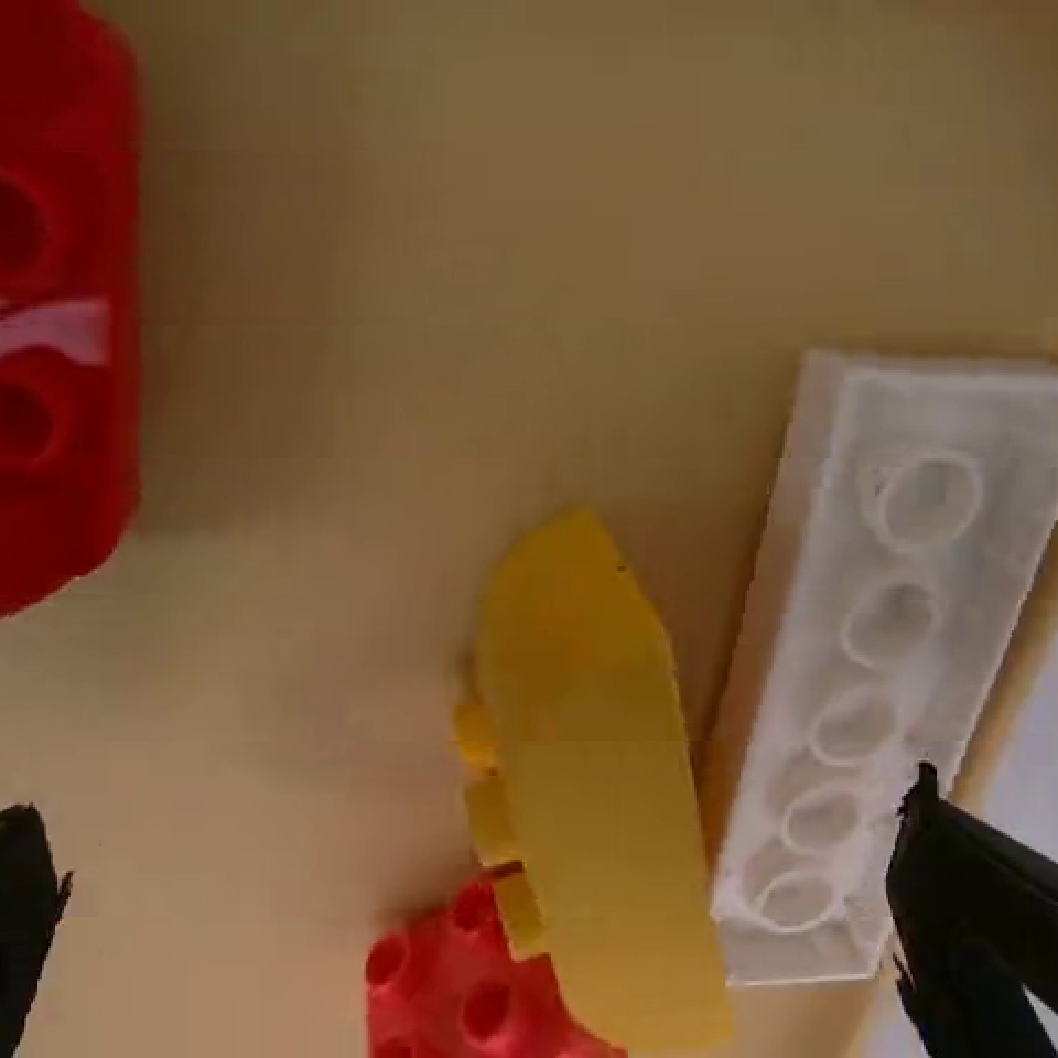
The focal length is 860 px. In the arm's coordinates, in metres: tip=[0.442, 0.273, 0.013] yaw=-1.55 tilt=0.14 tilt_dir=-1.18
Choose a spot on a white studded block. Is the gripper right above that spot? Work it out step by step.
White studded block: at (893, 662)
Going straight down, the gripper lands at: (454, 738)
Gap right in the image: about 0.056 m
Gap up in the image: about 0.010 m
Image right, in the arm's axes = (cos(yaw), sin(yaw)) = (cos(-1.55), sin(-1.55)) = (0.021, -1.000)
Image up, in the arm's axes = (-sin(yaw), cos(yaw)) = (1.000, 0.021)
Move = gap right * image right + gap up * image up = 0.056 * (0.021, -1.000) + 0.010 * (1.000, 0.021) = (0.011, -0.056) m
Goal = tip + move = (0.442, 0.273) + (0.011, -0.056) = (0.453, 0.217) m
Distance to move = sqrt(0.011^2 + (-0.056)^2) = 0.057 m
Lined up (within 0.02 m)? 0.057 >= 0.02, so no
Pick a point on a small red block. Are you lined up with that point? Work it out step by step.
Small red block: at (477, 1003)
Going straight down, the gripper lands at: (454, 738)
Gap right in the image: about 0.001 m
Gap up in the image: about -0.036 m
Image right, in the arm's axes = (cos(yaw), sin(yaw)) = (cos(-1.55), sin(-1.55)) = (0.021, -1.000)
Image up, in the arm's axes = (-sin(yaw), cos(yaw)) = (1.000, 0.021)
Move = gap right * image right + gap up * image up = 0.001 * (0.021, -1.000) + (-0.036) * (1.000, 0.021) = (-0.036, -0.002) m
Goal = tip + move = (0.442, 0.273) + (-0.036, -0.002) = (0.406, 0.271) m
Distance to move = sqrt((-0.036)^2 + (-0.002)^2) = 0.036 m
Lined up (within 0.02 m)? 0.036 >= 0.02, so no
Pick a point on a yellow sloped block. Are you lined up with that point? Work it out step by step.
Yellow sloped block: at (598, 774)
Going straight down, the gripper lands at: (454, 738)
Gap right in the image: about 0.013 m
Gap up in the image: about 0.009 m (measured in the arm's xy plane; from this camera angle, the point appears below the landing spot)
Image right, in the arm's axes = (cos(yaw), sin(yaw)) = (cos(-1.55), sin(-1.55)) = (0.021, -1.000)
Image up, in the arm's axes = (-sin(yaw), cos(yaw)) = (1.000, 0.021)
Move = gap right * image right + gap up * image up = 0.013 * (0.021, -1.000) + 0.009 * (1.000, 0.021) = (0.009, -0.013) m
Goal = tip + move = (0.442, 0.273) + (0.009, -0.013) = (0.451, 0.260) m
Distance to move = sqrt(0.009^2 + (-0.013)^2) = 0.016 m
Lined up (within 0.02 m)? 0.016 < 0.02, so yes
